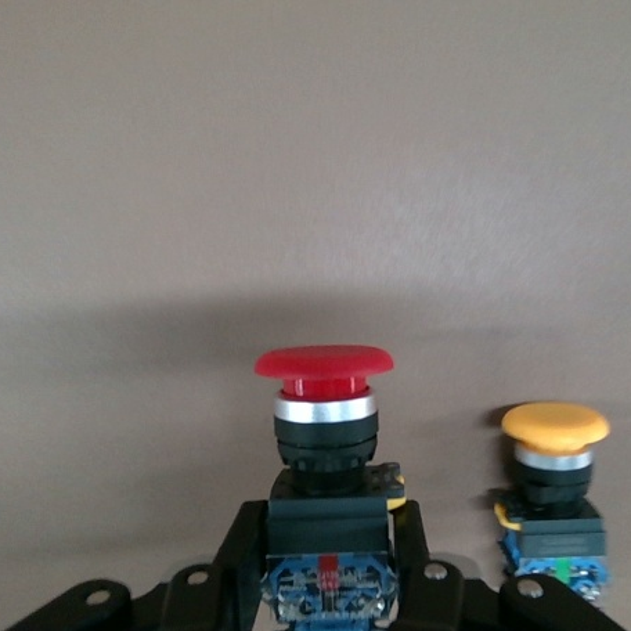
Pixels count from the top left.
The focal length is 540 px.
When the red-capped button @ column 316, row 372 is pulled away from the yellow-capped button @ column 550, row 428, which side of the red-capped button @ column 316, row 372 goes first, left or right?
Answer:
left
Would denying that the yellow-capped button @ column 550, row 428 is to the right of the red-capped button @ column 316, row 372 be a mistake?
Answer:
yes
